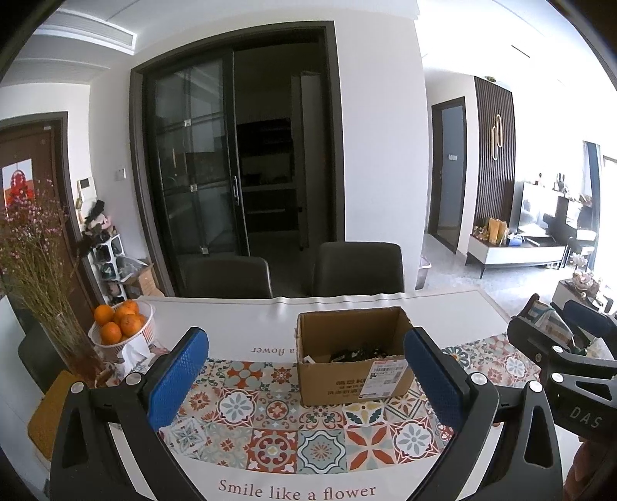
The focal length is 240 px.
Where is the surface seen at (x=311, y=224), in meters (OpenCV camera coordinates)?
(0.045, -0.288, 1.824)

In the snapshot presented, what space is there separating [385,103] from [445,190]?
2688 mm

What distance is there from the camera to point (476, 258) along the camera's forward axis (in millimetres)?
2286

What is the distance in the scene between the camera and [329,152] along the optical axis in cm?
153.6

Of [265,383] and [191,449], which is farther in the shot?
[265,383]

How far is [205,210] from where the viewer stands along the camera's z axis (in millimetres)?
1691

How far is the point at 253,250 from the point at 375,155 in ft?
7.14

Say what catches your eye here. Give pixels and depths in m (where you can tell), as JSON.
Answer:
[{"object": "dried flowers", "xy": [35, 247]}, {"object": "white table", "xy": [231, 320], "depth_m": 0.732}, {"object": "open cardboard box", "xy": [353, 357]}]

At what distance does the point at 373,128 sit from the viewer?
1.30 metres

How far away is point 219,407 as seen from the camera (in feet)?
1.44

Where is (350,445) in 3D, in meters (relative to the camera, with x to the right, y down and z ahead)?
(0.086, 0.353, 0.351)

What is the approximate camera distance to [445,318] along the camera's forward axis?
662 mm

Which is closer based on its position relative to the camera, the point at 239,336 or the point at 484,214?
the point at 239,336

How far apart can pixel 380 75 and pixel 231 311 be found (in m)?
1.61

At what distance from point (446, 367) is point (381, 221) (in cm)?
160.5

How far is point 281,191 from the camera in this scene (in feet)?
11.07

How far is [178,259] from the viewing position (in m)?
1.87

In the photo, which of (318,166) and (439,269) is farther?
(439,269)
